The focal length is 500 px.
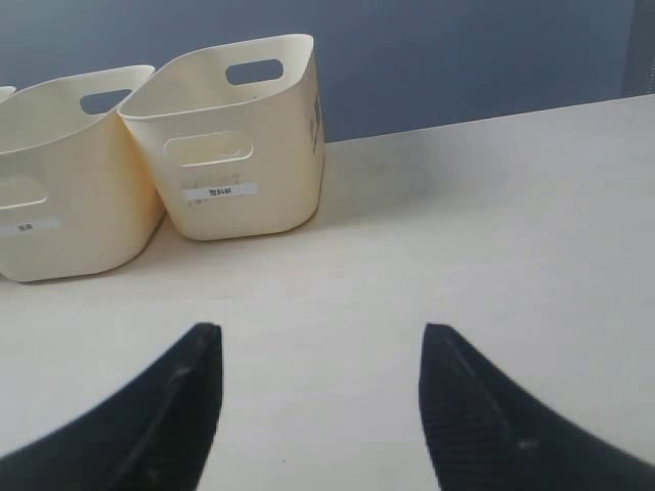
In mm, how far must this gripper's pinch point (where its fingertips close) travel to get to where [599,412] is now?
244

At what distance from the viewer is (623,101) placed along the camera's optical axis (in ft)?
2.062

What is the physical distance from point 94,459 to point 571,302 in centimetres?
36.5

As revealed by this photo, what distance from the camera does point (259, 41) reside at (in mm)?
629

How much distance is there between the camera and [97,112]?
2.173 ft

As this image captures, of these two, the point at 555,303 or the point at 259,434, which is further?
the point at 555,303

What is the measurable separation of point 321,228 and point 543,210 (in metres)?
0.209

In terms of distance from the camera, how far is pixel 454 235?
17.98 inches

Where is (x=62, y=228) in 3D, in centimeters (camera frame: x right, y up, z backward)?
(-24.1, -0.4, -46.7)

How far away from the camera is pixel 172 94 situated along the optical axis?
23.07 inches

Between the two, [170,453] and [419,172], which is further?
[419,172]

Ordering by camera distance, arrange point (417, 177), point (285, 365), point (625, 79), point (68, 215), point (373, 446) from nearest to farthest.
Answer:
point (373, 446)
point (285, 365)
point (68, 215)
point (417, 177)
point (625, 79)

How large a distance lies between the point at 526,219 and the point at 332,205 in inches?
7.67

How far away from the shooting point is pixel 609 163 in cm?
51.4

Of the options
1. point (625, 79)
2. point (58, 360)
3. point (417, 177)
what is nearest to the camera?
point (58, 360)

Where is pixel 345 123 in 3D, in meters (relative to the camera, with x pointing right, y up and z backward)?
(0.038, 0.196, -0.981)

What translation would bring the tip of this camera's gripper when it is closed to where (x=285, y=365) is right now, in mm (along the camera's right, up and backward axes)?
(-29, -70, -242)

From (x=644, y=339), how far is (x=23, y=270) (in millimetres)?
531

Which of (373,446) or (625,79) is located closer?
(373,446)

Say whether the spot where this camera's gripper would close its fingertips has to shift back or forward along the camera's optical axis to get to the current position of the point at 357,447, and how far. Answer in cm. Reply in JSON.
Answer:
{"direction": "forward", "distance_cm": 17.9}

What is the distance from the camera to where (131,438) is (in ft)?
0.231

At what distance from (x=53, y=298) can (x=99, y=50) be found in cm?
60.9

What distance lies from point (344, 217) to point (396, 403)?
0.232m

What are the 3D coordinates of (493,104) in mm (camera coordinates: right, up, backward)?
(315, 224, -952)

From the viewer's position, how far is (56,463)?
6.3cm

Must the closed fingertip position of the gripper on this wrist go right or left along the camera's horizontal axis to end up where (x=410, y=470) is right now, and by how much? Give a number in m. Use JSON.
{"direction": "right", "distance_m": 0.048}

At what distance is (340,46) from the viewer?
90.4cm
